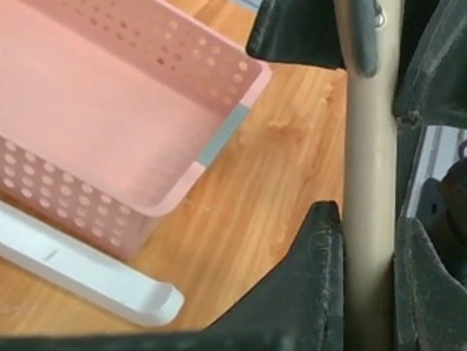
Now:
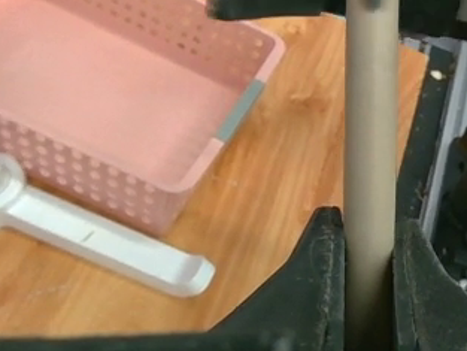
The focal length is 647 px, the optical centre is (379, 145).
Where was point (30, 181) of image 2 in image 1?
out of view
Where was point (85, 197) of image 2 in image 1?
[50, 213]
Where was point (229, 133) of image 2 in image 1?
[210, 158]
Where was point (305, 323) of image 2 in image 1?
on the gripper
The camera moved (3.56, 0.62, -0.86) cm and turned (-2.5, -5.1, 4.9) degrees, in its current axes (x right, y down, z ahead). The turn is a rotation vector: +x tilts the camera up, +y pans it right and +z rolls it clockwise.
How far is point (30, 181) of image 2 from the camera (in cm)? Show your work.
In image 1: out of view, so can't triangulate
Depth by eye ≈ 51.9 cm
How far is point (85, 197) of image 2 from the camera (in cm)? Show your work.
In image 1: (50, 213)
Lens distortion: small
Without the rotation = (50, 213) rotated by (2.5, 5.1, -4.9) degrees = (126, 207)
Parallax in x = 126 − 85 = 41 px
Pixels from centre = 126 − 379 = -253 px
Depth = (focal length × move right − pixels from centre × move ahead) ÷ parallax = (647 × 3.56 − (-253) × (-0.86)) ÷ 41 = (2303.32 − 217.58) ÷ 41 = 2085.74 ÷ 41 = 50.9 cm
